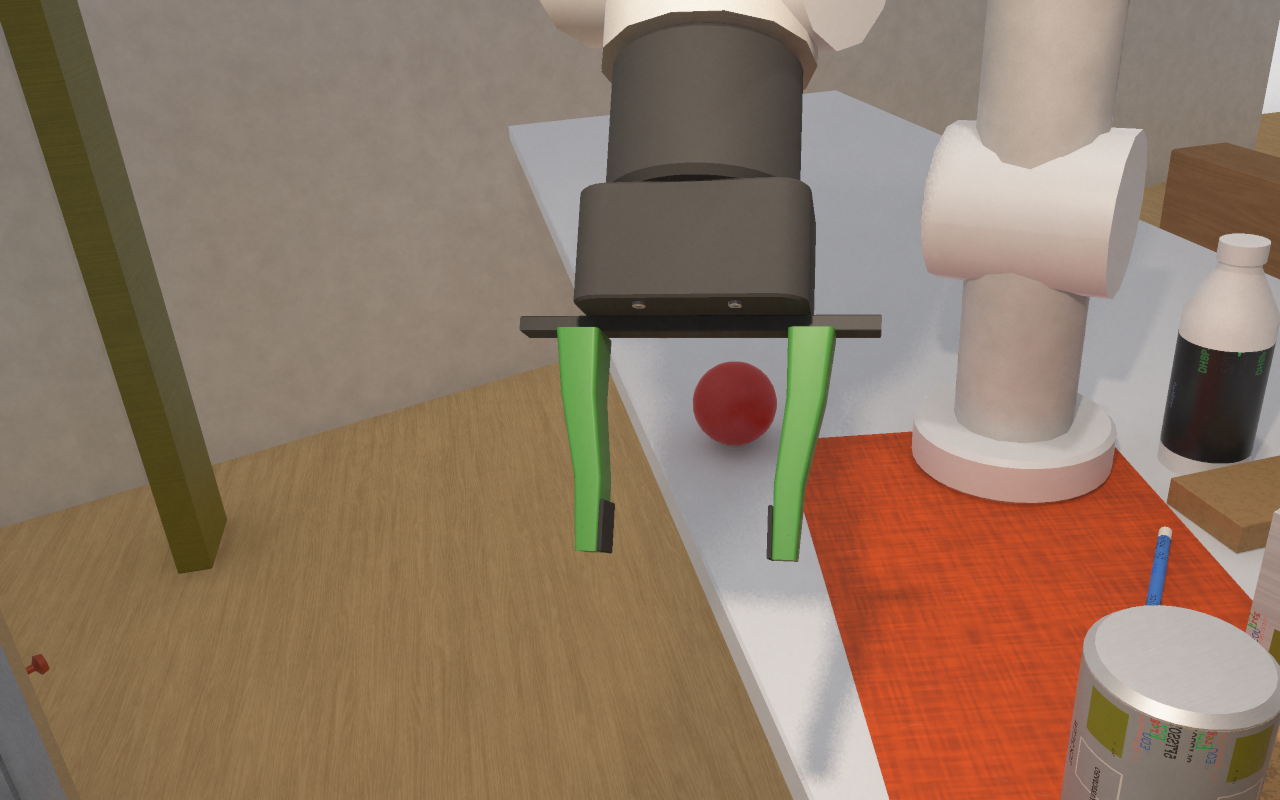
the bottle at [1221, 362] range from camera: 69.6 cm.
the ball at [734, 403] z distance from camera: 78.9 cm.
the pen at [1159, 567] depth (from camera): 63.7 cm.
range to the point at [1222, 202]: 197.3 cm.
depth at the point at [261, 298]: 274.2 cm.
